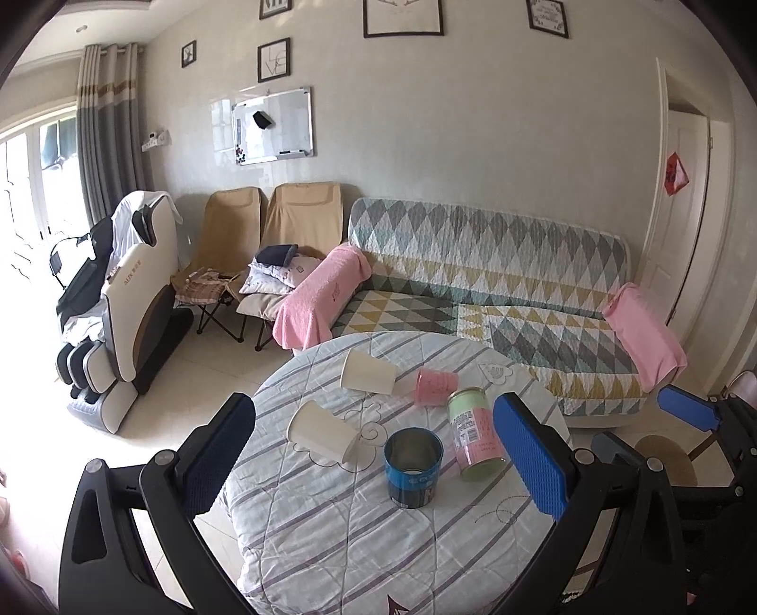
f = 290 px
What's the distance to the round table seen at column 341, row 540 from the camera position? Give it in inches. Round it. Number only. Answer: 11
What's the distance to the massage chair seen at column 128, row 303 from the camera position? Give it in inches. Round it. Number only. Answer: 45
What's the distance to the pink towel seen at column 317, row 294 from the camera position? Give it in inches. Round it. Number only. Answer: 43
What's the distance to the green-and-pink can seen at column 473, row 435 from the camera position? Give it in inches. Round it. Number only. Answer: 14
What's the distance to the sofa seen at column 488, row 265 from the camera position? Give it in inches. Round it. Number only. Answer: 53
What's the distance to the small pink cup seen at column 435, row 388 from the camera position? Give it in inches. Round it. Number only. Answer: 17
